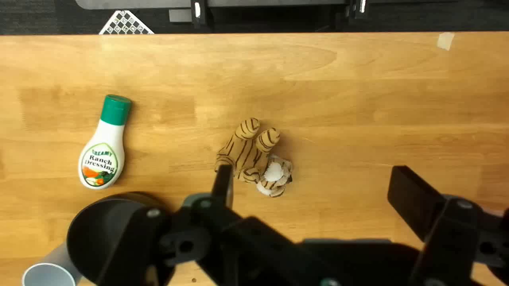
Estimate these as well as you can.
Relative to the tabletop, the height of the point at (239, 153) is 5.7 cm.
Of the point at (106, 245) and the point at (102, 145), the point at (102, 145) is higher.
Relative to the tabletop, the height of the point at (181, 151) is 0.0 cm.
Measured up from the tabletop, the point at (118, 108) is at 3.5 cm.
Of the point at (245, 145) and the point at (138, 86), the point at (245, 145) is higher.
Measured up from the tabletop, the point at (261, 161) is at 5.0 cm.
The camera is 47.3 cm above the tabletop.
